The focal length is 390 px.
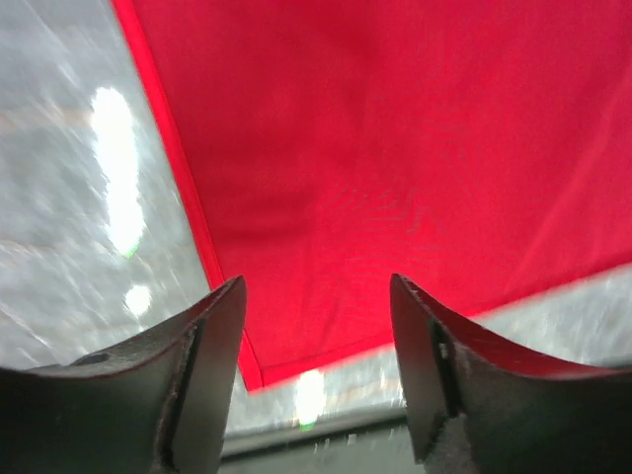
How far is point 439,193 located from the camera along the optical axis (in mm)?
216

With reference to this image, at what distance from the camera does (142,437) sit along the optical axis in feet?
0.209

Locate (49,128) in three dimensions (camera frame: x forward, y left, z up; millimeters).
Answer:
(154, 109, 44)

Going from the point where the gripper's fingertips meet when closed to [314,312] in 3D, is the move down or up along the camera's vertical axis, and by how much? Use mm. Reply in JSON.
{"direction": "down", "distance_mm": 23}

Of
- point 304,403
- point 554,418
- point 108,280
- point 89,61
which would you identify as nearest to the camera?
point 554,418

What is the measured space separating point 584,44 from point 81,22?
24.6 cm

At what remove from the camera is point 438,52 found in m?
0.189

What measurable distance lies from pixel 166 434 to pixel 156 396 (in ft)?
0.034

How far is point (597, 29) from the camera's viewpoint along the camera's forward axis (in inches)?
8.25

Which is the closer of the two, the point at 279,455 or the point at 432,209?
the point at 432,209

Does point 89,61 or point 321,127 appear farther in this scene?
point 321,127

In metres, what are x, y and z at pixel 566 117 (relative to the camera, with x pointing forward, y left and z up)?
(0.223, -0.143, 0.071)

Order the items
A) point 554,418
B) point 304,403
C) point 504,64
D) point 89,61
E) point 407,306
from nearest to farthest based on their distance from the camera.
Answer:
point 554,418 → point 407,306 → point 89,61 → point 504,64 → point 304,403

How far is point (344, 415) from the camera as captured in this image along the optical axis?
0.252 m

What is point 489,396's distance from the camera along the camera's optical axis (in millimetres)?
62

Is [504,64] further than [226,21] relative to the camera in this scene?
Yes

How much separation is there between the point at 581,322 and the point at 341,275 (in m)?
0.204

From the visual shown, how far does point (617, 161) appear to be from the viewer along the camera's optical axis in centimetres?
24.6

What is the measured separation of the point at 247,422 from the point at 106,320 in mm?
102

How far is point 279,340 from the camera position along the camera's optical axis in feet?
0.714

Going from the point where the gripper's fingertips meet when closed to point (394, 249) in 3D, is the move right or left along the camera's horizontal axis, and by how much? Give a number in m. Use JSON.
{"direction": "right", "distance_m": 0.043}

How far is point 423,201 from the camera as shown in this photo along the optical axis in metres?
0.215

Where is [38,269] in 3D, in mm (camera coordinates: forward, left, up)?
(169, 125, -13)

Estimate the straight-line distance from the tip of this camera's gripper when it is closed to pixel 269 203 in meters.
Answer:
0.059

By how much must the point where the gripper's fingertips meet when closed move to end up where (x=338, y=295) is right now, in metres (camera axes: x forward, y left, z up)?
(0.070, -0.011, -0.013)

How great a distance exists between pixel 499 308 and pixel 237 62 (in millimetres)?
219

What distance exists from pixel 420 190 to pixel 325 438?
17.3 centimetres
